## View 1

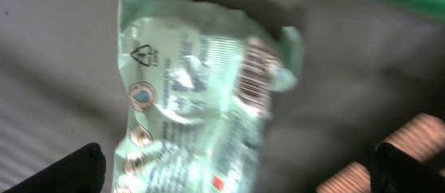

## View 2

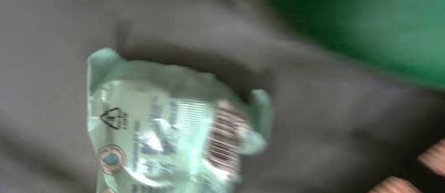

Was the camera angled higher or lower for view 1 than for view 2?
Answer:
Lower.
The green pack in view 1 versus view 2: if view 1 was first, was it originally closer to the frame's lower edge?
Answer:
No.
